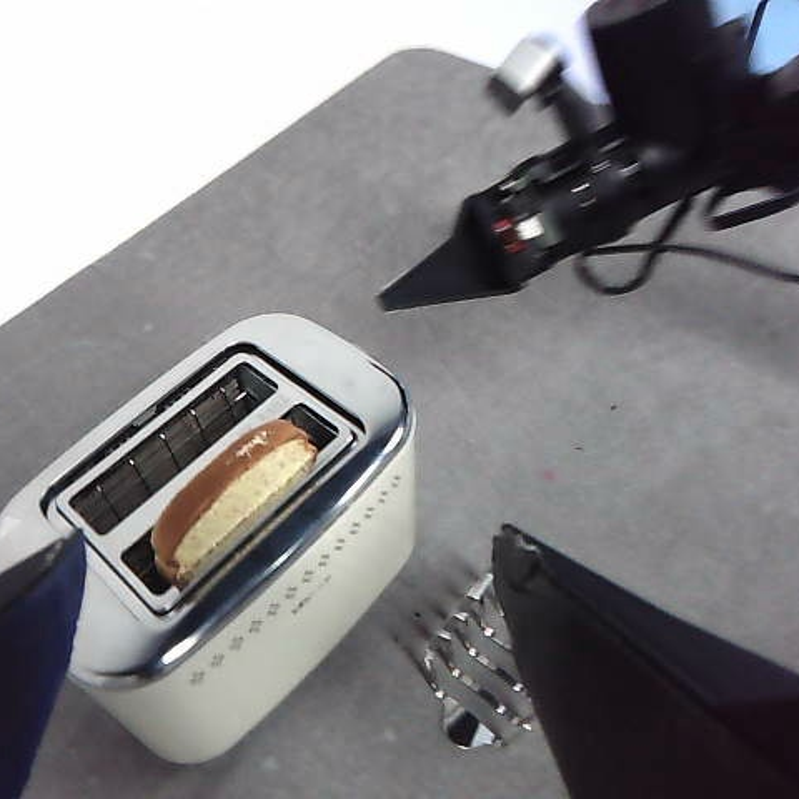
bread (x, y): (228, 498)
toaster (x, y): (278, 665)
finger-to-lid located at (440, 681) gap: Can't see any lid.
